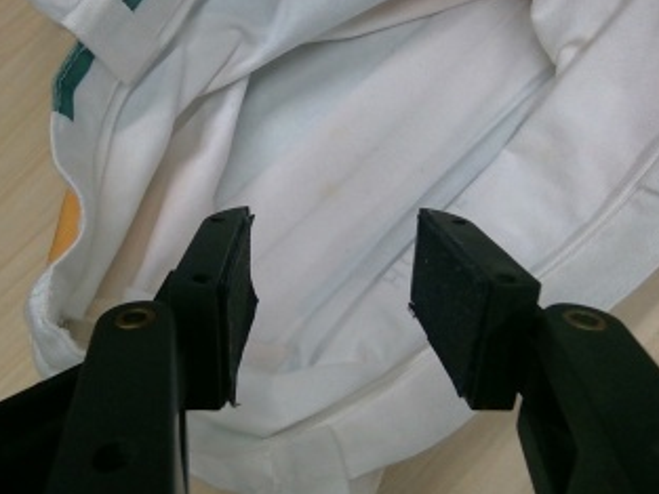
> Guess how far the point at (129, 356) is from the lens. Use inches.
2.6 inches.
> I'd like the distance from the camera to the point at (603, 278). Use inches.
6.9 inches.
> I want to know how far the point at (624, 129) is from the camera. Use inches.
7.8 inches.
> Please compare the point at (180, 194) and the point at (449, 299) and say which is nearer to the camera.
The point at (449, 299).
